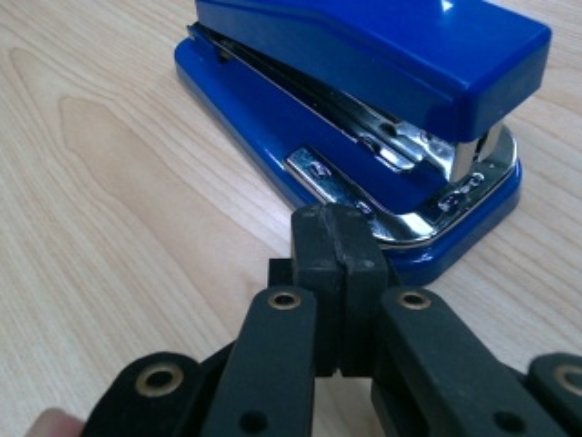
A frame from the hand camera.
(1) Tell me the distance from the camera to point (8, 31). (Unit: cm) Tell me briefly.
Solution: Close to 21 cm.
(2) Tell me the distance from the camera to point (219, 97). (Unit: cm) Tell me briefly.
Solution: Close to 14 cm.
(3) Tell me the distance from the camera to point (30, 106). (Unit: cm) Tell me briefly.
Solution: Close to 17 cm.
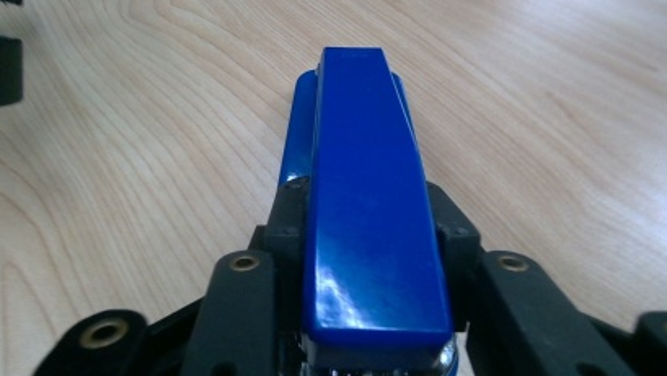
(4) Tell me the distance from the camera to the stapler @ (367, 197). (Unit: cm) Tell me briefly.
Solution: Close to 7 cm.
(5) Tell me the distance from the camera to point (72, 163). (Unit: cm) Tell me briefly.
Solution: Close to 15 cm.
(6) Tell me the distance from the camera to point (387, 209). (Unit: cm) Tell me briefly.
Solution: Close to 7 cm.
